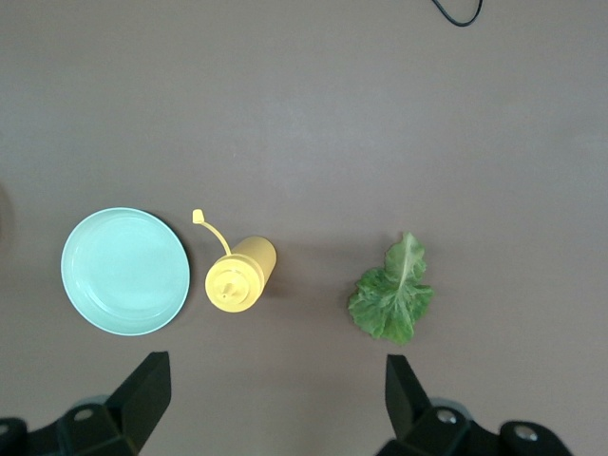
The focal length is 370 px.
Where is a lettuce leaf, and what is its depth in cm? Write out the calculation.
Pixel: (389, 299)
Opposite edges: (363, 330), (424, 269)
Apparent size = sqrt((424 - 363)**2 + (330 - 269)**2) = 86 px
True size ~ 13.2 cm
Depth = focal length * true size / apparent size = 370 * 13.2 / 86 = 56.8 cm
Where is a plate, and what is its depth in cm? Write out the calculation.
Pixel: (125, 270)
Opposite edges: (61, 271), (189, 271)
Apparent size = 189 - 61 = 128 px
True size ~ 19.7 cm
Depth = focal length * true size / apparent size = 370 * 19.7 / 128 = 56.9 cm
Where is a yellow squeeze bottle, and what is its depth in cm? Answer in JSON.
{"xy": [235, 282], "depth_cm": 39.4}
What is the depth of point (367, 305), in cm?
55.7
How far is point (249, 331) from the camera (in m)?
0.583
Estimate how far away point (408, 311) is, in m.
0.556
